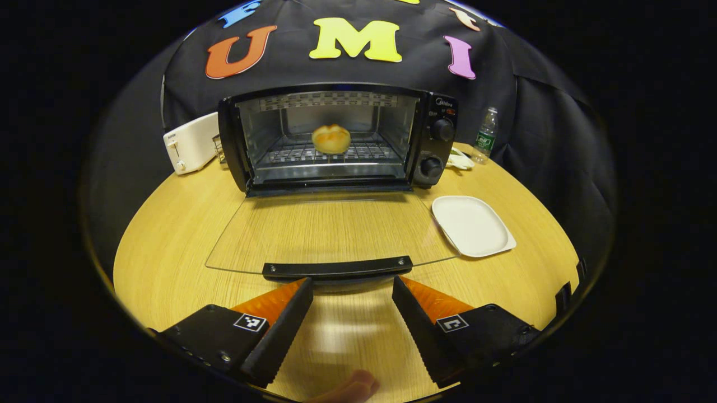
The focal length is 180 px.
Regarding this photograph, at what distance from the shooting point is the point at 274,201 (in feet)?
0.886

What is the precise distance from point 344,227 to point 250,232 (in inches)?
5.25

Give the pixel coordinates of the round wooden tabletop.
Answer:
[168,235]

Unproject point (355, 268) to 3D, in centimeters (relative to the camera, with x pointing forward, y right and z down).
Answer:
(15.0, 0.0, 6.4)

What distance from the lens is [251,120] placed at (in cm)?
21.3

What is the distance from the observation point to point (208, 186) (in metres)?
0.294

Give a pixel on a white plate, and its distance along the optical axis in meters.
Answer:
(472, 225), 0.240 meters

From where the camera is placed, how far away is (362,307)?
150 millimetres

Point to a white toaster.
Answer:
[189, 143]

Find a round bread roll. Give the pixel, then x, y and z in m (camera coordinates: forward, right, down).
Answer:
(331, 139), at (0.271, -0.040, -0.121)

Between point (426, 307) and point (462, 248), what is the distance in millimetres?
149

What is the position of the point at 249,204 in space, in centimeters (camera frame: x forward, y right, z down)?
(26.1, -17.7, -0.2)

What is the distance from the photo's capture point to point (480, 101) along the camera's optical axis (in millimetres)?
506

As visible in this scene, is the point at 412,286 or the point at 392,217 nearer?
the point at 412,286

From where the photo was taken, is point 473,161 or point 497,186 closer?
point 497,186

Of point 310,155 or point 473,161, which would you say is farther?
point 473,161

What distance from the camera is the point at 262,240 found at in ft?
0.681

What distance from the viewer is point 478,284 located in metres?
0.160

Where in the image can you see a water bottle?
(485, 136)

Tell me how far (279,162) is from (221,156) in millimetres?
224

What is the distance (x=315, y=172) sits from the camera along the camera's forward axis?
277 mm

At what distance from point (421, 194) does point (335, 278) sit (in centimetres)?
22.1
